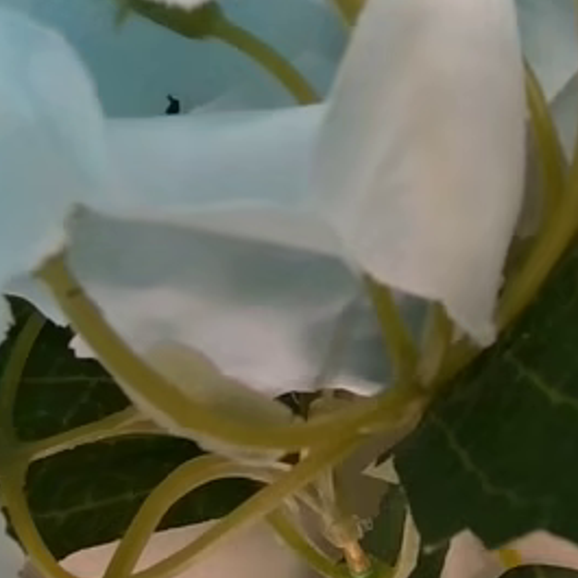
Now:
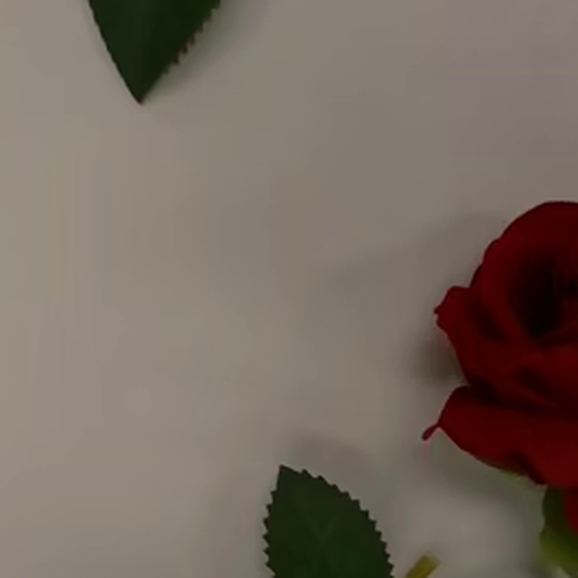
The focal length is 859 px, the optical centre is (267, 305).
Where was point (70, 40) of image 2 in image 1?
out of view
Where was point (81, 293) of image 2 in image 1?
out of view
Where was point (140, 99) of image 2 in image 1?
out of view
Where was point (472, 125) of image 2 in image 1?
out of view
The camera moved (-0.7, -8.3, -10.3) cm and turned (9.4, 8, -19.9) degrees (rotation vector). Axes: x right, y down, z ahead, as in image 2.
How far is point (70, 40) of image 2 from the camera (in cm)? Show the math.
Same point in image 1: out of view, so can't triangulate
Depth ≈ 19.4 cm
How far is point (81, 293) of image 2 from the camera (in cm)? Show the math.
Same point in image 1: out of view, so can't triangulate
Depth ≈ 20.3 cm
